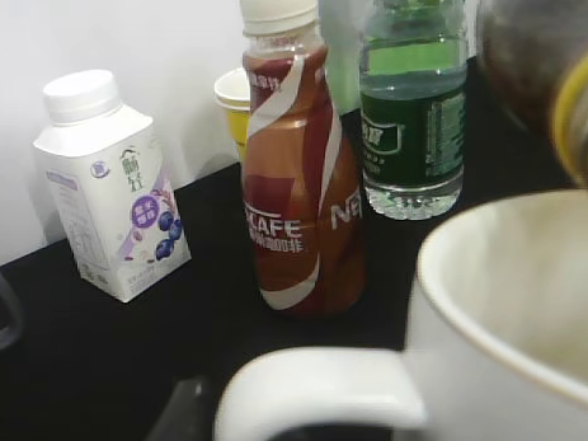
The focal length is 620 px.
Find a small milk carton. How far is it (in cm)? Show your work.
Position in the image: (111, 186)
Edge pixels: (67, 75), (152, 285)
Span in pixels = sqrt((152 - 67)^2 + (285 - 75)^2) = 227 px
Real span ≈ 12.4 cm
Depth = focal length * real span / span in pixels = 620 * 12.4 / 227 = 33.9 cm
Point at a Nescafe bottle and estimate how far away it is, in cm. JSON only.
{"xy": [299, 167], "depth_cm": 27.9}
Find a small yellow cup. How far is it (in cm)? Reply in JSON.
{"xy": [235, 97], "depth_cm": 39.0}
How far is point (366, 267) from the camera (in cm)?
33.9
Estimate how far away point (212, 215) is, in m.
0.423
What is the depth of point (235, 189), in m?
0.448
